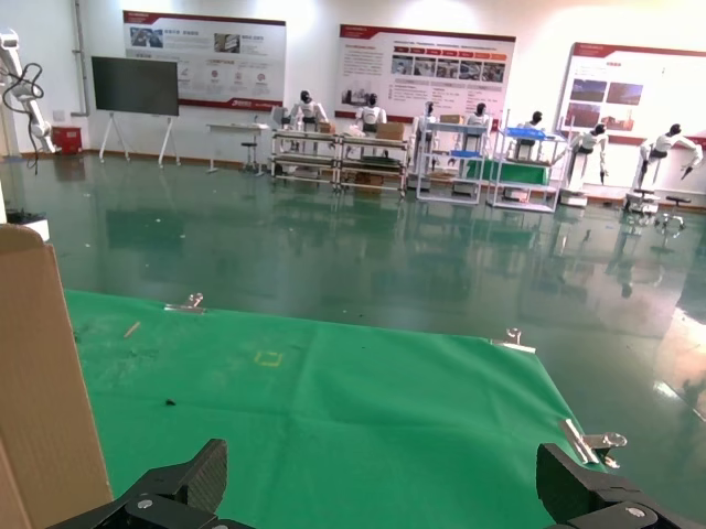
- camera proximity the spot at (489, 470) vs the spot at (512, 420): the spot at (489, 470)
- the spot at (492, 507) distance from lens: 42.0 centimeters
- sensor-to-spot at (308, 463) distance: 45.6 centimeters
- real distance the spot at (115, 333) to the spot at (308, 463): 41.4 centimeters
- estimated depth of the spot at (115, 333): 68.1 centimeters
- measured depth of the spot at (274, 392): 57.1 centimeters
